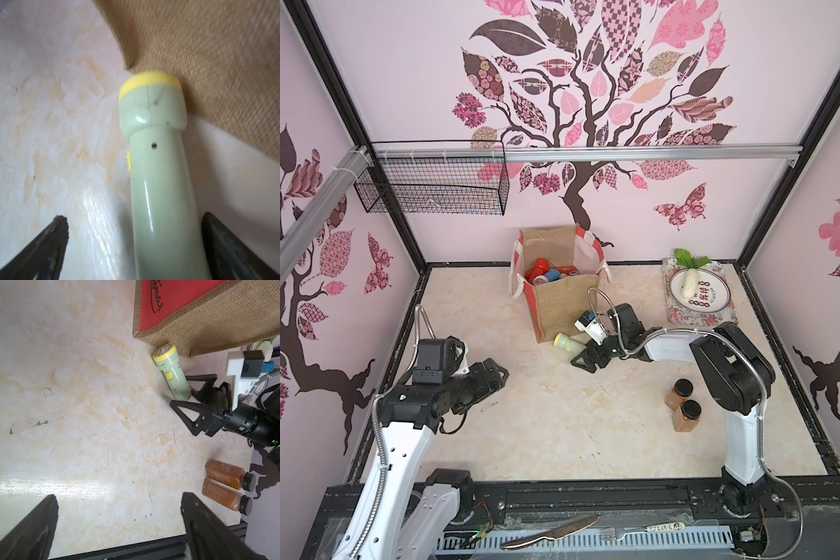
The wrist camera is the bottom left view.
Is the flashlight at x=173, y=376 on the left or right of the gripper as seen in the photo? Right.
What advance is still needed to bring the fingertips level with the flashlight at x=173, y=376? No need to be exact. ~26 centimetres.
